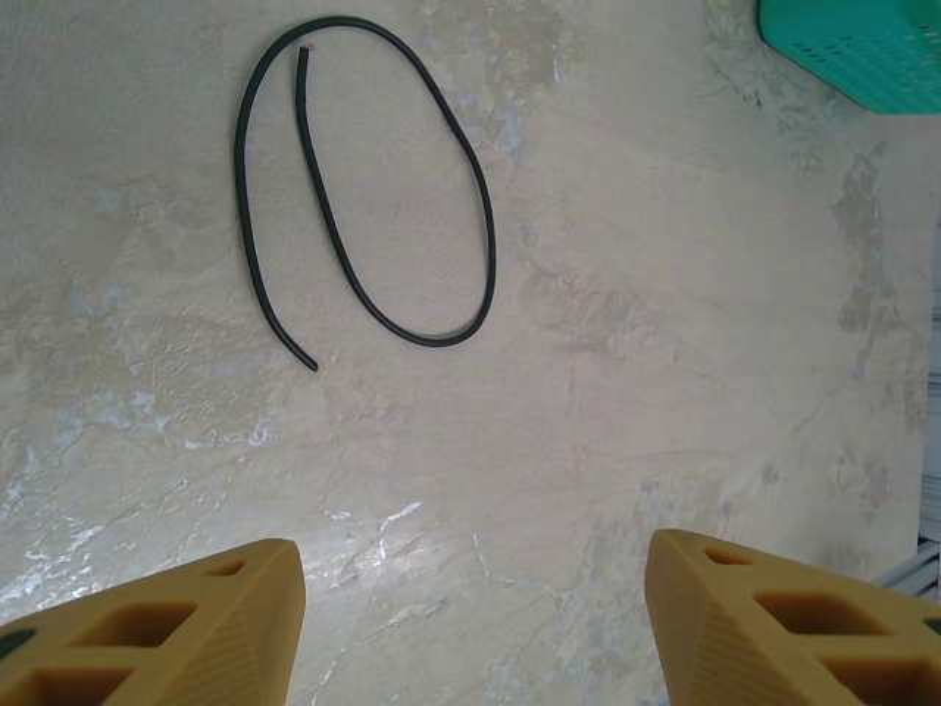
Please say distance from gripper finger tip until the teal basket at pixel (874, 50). 41 centimeters
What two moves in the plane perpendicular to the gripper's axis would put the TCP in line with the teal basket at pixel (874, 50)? right: 24 centimeters; up: 8 centimeters
